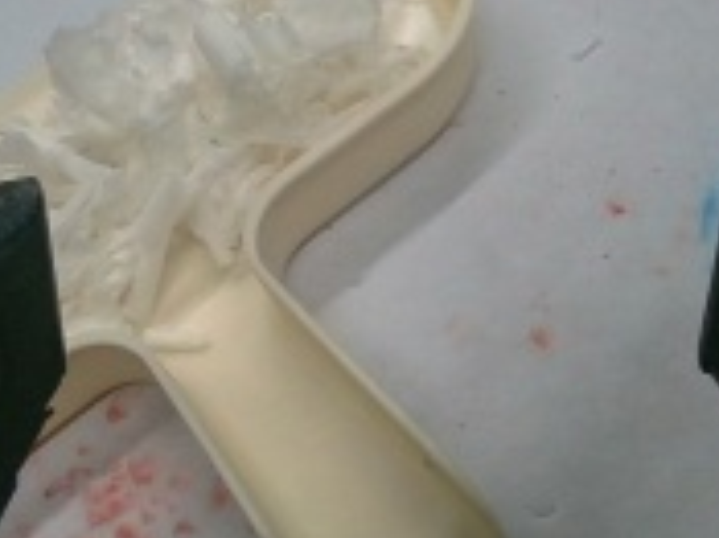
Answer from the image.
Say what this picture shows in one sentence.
It shows a close view of a cream plastic scoop-like tool holding translucent white scraps, resting on a pale surface marked with reddish spots.
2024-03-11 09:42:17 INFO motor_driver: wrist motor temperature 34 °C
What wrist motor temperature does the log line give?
34 °C
the dustpan handle at x=351, y=511 further than 3.6 in from cam
Reply YES or NO.
YES
What's the depth to pixel x=100, y=252 in inches?
6 in
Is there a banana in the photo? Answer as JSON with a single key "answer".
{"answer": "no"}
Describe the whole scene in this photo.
A cream-coloured plastic scoop or dustpan lies on a pale, whitish-grey surface, with a pile of clear and white plastic-looking scraps in its wide part. Red or pink specks and smudges are scattered over the surface, and there is a bit of blue at the right edge. Dark gripper fingers show at the left and right edges of the photo.
